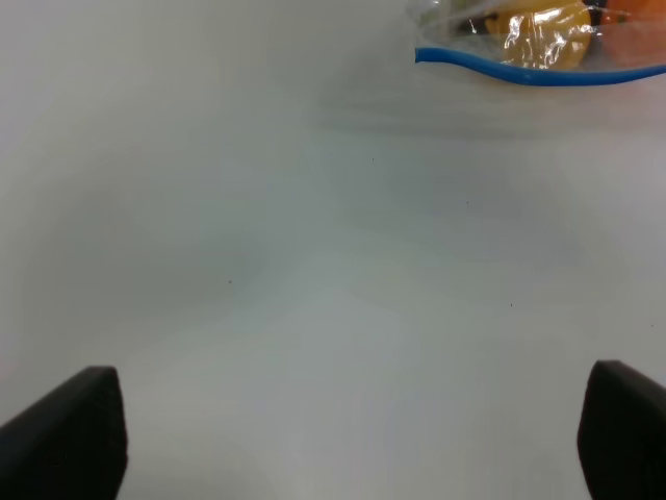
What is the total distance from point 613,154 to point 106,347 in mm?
410

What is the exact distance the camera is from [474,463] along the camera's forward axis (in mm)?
358

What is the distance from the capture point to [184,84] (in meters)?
0.546

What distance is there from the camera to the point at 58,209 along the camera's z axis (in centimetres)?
47.2

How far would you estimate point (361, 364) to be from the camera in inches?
15.63

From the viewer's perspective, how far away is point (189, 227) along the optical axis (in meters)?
0.464

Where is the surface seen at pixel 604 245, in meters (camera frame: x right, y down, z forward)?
(0.195, -0.001, 0.457)

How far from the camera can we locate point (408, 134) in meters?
0.527

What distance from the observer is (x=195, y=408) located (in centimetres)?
37.9

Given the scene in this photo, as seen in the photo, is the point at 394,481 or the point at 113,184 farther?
the point at 113,184

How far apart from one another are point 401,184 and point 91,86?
277 mm

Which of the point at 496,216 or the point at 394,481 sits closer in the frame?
the point at 394,481

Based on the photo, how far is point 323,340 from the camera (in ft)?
1.337

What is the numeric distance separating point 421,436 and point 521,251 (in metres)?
0.160

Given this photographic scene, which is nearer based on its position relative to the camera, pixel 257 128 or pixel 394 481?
pixel 394 481

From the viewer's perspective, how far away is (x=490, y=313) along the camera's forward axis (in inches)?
16.56

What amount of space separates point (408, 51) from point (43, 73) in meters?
0.322

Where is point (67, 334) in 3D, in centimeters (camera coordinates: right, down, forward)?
(-17.0, 5.7, 41.0)

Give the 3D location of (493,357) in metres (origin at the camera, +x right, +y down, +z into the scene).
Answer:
(0.102, 0.070, 0.400)

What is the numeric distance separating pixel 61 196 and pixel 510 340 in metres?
0.340

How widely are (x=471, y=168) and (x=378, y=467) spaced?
0.253 m
